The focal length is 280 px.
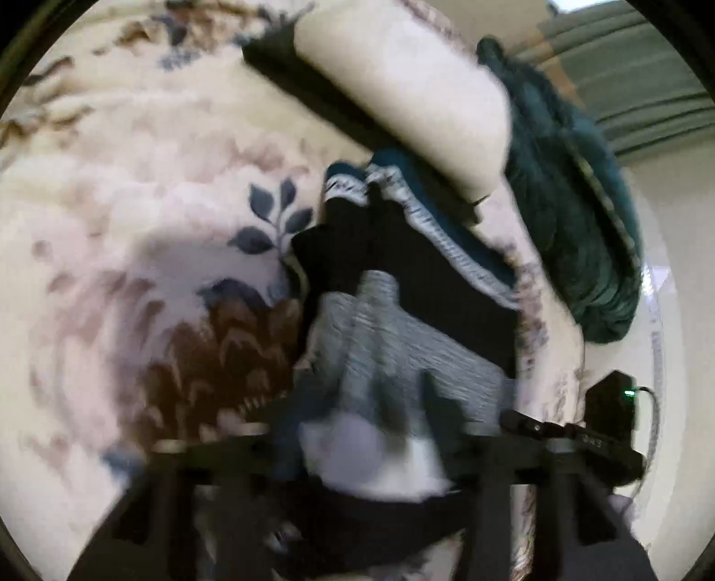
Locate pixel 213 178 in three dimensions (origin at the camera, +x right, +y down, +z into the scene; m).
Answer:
(-0.083, -0.066, 0.137)

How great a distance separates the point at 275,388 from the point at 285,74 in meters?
0.236

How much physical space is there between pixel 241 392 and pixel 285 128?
6.96 inches

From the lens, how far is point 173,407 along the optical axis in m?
0.104

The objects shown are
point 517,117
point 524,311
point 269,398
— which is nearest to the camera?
point 269,398

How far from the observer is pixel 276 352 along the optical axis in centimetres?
14.4

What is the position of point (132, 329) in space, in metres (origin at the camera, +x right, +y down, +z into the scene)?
(-0.106, 0.017, 0.099)

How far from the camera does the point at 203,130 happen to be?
134mm

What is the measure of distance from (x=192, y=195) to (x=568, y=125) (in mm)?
829

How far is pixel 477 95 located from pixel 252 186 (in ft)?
0.761

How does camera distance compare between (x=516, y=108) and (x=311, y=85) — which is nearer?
(x=311, y=85)

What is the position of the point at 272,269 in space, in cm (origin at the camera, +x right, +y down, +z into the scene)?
(-4.8, -1.2, 15.3)

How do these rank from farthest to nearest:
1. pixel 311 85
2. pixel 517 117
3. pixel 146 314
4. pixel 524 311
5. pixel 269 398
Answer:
pixel 517 117, pixel 524 311, pixel 311 85, pixel 269 398, pixel 146 314

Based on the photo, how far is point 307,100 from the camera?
0.190 m

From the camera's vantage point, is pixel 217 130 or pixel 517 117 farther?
pixel 517 117

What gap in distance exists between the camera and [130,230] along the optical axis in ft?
0.340

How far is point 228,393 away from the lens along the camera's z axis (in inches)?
4.85

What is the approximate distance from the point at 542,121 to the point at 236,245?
2.338 ft

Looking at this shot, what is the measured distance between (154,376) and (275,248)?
98 mm

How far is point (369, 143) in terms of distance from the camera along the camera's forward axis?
224 mm

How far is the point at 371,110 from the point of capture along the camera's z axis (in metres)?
0.193

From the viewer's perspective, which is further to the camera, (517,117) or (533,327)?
(517,117)

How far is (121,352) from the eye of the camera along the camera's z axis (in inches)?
3.69
